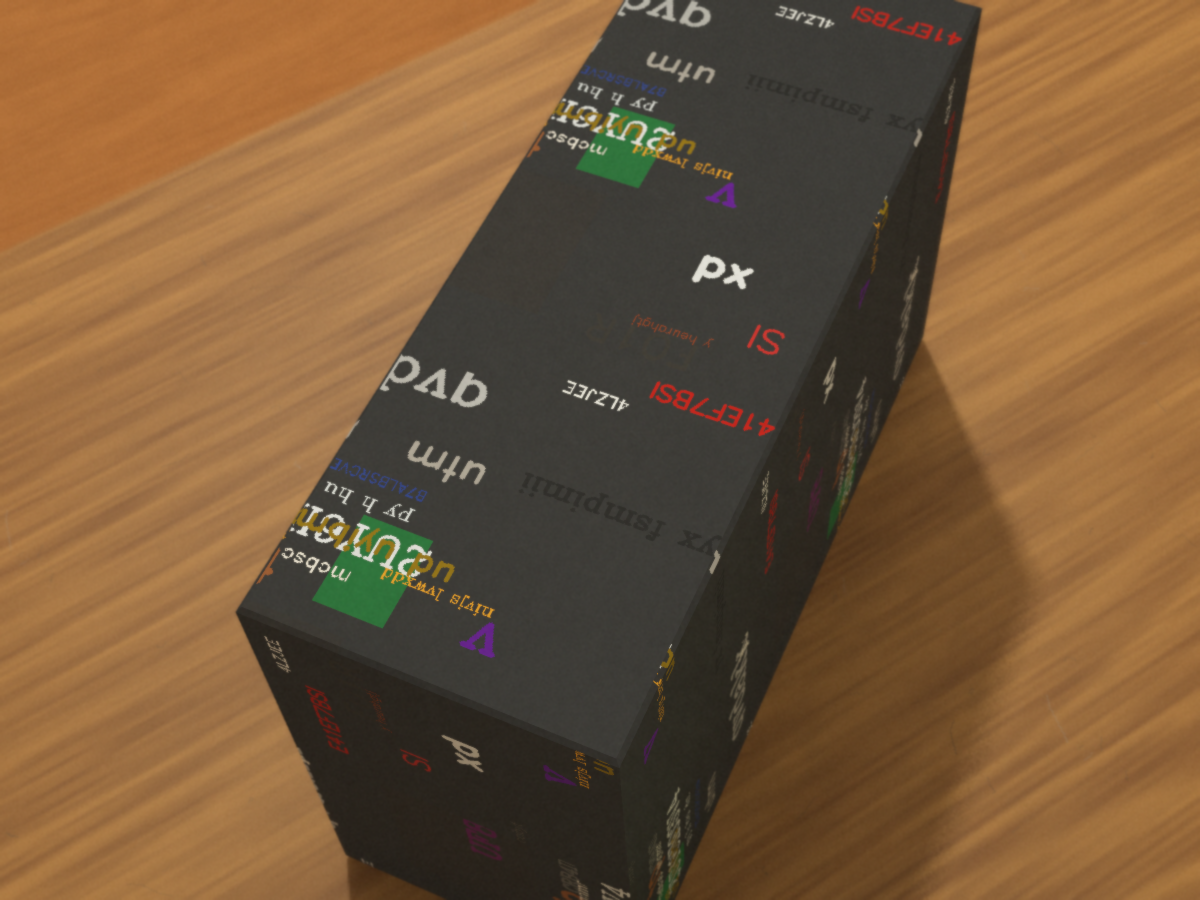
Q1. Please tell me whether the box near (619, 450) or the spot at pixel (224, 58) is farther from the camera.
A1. The spot at pixel (224, 58)

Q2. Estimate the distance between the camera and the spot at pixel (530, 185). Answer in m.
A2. About 0.294 m

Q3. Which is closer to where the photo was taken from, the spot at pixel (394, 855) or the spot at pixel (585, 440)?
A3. The spot at pixel (585, 440)

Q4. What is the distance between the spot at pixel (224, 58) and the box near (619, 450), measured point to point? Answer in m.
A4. About 1.211 m

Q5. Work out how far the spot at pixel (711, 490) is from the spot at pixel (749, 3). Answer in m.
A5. About 0.104 m

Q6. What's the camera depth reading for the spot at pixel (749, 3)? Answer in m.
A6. About 0.316 m

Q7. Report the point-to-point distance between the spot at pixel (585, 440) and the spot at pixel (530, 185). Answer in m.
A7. About 0.053 m

